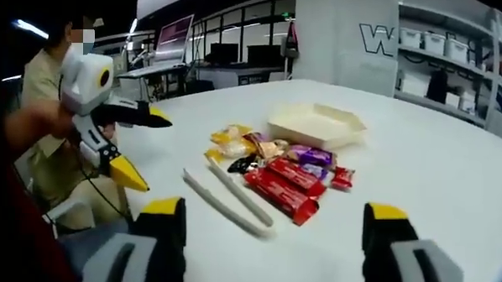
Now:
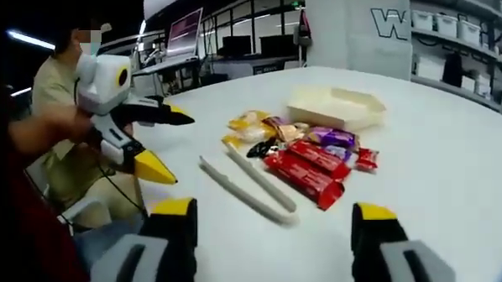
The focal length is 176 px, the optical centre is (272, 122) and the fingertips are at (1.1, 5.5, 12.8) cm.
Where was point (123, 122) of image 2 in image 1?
[103, 123]
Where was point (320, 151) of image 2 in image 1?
[297, 169]
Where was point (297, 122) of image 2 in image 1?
[277, 139]
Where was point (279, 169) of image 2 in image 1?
[258, 185]
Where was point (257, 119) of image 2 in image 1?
[238, 134]
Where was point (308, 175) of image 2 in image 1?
[285, 193]
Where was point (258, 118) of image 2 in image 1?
[239, 133]
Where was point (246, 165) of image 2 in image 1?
[227, 180]
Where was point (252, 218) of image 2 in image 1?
[232, 230]
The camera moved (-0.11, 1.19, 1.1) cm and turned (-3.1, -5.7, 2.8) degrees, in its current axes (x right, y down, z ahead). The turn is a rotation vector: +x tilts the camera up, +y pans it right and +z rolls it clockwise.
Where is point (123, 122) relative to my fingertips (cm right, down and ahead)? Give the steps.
In image 1: (103, 123)
Lens distortion: too large to triangulate
Estimated depth ≈ 16.9 cm
Right of the camera ≈ -19.5 cm
Down from the camera ≈ -0.1 cm
From the fingertips = (right, down, depth) − fingertips = (-19.5, -0.1, 16.9) − (1.1, 5.5, 12.8) = (-20.6, -5.6, 4.1) cm
Between the fingers? no
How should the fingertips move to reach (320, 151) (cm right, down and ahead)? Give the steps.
In image 1: (297, 169)
Lens distortion: small
Without the rotation = (297, 169) rotated by (3.1, 5.7, -2.8) degrees = (317, 158)
Shift in y = 158 − 151 = 7 px, too small to triangulate
Estimated depth ≈ 21.1 cm
Right of the camera ≈ 5.9 cm
Down from the camera ≈ 3.6 cm
From the fingertips = (right, down, depth) − fingertips = (5.9, 3.6, 21.1) − (1.1, 5.5, 12.8) = (4.8, -1.9, 8.3) cm
Between the fingers? no
